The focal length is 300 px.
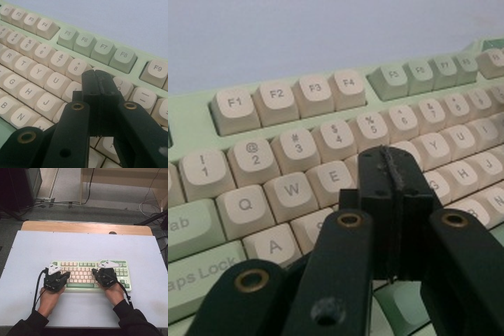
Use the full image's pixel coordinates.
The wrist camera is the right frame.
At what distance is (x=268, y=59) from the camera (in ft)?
0.70

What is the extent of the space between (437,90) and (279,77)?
0.10 meters

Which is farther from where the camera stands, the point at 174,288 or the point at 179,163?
the point at 179,163

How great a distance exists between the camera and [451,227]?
0.07 meters

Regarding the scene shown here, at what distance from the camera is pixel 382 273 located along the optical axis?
81 millimetres

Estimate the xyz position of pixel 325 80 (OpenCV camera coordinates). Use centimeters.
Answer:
(-0.5, -4.3, 15.1)

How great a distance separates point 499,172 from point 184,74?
19.0 cm

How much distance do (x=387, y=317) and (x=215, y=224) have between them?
6.9 cm

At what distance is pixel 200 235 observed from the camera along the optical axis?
0.11 metres

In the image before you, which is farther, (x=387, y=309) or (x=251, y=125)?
(x=251, y=125)

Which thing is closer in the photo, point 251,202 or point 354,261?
point 354,261

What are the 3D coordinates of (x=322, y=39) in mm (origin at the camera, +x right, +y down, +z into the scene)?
(-10, -100, 237)

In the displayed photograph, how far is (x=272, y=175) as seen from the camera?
0.413ft

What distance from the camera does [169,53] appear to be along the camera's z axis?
198 mm

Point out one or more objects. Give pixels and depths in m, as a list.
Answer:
- keyboard [266,160]: 0.125 m

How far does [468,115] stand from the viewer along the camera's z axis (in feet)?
0.55

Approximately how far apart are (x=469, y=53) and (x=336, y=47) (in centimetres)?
9.9

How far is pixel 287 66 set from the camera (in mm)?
212
